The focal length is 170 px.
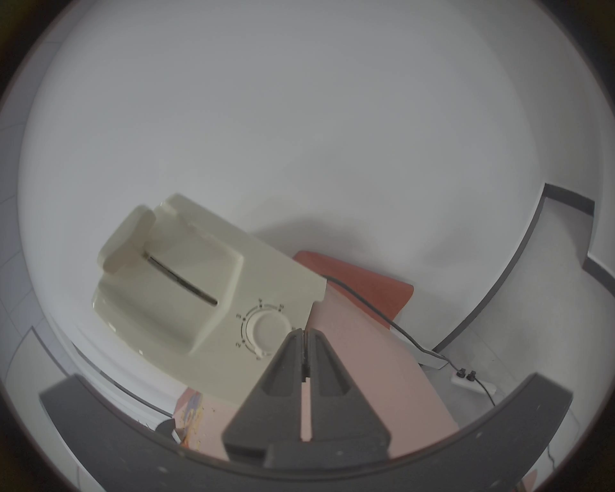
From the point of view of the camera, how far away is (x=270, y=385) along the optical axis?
0.168 feet

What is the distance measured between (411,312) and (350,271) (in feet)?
0.825

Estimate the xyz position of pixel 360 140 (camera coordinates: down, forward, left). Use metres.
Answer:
(-0.163, 0.224, -0.082)

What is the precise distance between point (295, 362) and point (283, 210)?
0.753 ft

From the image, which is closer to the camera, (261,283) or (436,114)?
(261,283)

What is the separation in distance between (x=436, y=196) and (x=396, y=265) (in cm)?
15.9

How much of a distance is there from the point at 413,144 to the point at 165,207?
34.3cm

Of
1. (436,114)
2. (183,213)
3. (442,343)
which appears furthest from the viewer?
(442,343)

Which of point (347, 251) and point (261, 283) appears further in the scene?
point (347, 251)

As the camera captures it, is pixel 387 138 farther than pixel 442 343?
No

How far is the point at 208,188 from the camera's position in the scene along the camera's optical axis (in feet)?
0.775

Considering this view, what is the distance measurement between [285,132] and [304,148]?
0.122 feet

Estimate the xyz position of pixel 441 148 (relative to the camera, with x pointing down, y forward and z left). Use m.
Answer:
(-0.181, 0.227, -0.247)

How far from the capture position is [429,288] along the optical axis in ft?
1.155

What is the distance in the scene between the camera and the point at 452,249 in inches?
12.27

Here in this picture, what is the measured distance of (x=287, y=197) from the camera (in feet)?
0.836

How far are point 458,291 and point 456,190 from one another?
0.301m

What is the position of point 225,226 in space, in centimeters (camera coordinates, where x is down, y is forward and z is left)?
(-1.6, 12.2, 6.4)

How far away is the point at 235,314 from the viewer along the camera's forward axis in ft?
0.323

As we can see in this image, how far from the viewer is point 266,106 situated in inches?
7.68

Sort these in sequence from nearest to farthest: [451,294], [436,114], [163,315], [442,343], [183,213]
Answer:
1. [163,315]
2. [183,213]
3. [436,114]
4. [451,294]
5. [442,343]

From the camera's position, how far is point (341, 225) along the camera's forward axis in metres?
0.278

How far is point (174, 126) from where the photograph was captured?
18.8 cm
